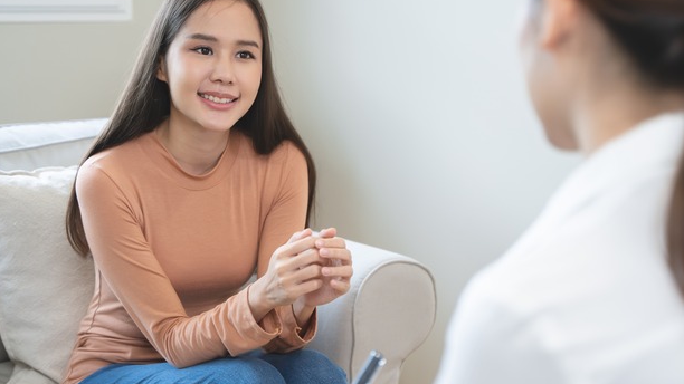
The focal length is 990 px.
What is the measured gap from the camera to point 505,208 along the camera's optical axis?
249 centimetres

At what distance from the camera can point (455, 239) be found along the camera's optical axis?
261 centimetres

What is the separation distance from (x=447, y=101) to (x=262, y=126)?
70cm

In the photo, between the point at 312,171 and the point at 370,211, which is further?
the point at 370,211

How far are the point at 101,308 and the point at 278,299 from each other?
0.40 meters

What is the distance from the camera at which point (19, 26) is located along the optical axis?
246 centimetres

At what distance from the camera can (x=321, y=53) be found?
2842 mm

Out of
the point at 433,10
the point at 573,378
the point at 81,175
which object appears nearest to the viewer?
the point at 573,378

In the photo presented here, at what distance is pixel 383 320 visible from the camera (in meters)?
1.95

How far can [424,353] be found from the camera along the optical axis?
2.75m

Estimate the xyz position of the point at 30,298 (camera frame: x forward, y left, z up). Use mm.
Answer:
(1900, 597, -205)

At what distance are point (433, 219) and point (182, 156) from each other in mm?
922

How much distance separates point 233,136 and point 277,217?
0.20m

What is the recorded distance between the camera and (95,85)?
2.65m

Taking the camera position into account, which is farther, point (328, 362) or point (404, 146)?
point (404, 146)

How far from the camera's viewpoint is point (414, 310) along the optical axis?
2002mm

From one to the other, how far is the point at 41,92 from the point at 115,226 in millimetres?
901

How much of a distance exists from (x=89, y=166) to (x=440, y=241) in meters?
1.11

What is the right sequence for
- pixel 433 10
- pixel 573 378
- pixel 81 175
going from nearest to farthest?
pixel 573 378, pixel 81 175, pixel 433 10

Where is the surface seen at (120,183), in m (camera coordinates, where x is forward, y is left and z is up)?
(1.82, 0.41, 0.02)

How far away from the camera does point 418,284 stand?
6.58 feet

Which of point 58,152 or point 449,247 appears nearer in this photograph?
point 58,152

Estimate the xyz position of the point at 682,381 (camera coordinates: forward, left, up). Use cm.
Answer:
(69, -24, -13)
